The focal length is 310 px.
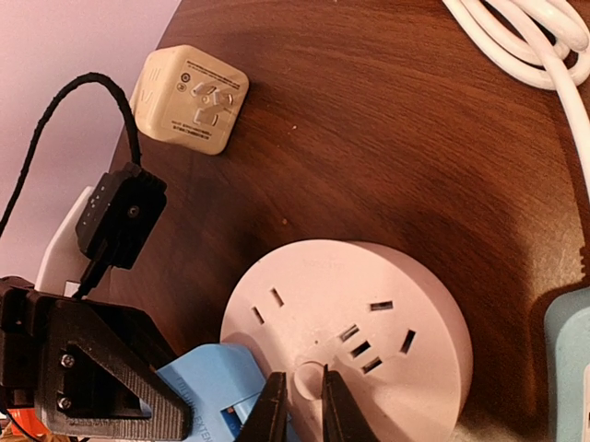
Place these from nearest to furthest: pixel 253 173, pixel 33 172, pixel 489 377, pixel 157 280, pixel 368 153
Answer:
pixel 489 377 → pixel 368 153 → pixel 253 173 → pixel 157 280 → pixel 33 172

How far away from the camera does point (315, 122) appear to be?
15.1 cm

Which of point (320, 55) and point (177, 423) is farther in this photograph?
point (320, 55)

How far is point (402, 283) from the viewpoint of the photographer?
85 mm

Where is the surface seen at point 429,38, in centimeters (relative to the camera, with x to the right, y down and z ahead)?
(5.8, -8.1, 11.5)

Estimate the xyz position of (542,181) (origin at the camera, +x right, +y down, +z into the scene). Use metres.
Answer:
(0.083, -0.013, 0.084)

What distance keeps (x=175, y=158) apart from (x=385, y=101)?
0.179 metres

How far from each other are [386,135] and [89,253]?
0.150 metres

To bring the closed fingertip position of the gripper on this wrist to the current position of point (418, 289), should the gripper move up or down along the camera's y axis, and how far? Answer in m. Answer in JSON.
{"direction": "up", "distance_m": 0.035}

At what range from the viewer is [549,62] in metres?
0.071

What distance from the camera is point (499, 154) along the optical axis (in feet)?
0.312

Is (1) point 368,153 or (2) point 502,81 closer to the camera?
(2) point 502,81

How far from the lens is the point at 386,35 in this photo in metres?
0.129

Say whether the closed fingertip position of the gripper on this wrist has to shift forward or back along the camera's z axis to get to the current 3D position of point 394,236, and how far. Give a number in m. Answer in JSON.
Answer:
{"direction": "forward", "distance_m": 0.027}

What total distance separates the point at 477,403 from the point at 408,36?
0.513 feet

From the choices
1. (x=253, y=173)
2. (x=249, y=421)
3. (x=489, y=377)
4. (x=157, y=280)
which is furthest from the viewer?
(x=157, y=280)

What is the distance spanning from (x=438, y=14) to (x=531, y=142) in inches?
2.90

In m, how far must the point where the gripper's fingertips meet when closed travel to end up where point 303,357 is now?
0.011

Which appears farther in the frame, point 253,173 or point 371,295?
point 253,173

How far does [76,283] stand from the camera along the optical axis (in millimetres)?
141

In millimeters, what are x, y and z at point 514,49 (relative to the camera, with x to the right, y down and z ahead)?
(79, -62, 84)

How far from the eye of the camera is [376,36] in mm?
133

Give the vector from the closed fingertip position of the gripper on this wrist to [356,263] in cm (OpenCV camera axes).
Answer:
(1.6, -4.1, 0.2)

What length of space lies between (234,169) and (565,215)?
17.0 centimetres

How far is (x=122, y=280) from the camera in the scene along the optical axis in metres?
0.294

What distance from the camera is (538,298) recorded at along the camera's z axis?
0.081 meters

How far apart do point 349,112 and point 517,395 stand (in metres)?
0.137
